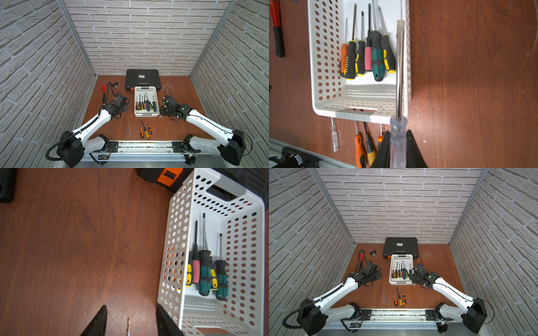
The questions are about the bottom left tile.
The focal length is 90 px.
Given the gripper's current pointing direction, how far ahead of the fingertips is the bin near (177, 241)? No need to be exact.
Approximately 12 centimeters.
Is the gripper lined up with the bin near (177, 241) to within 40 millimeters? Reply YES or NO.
NO
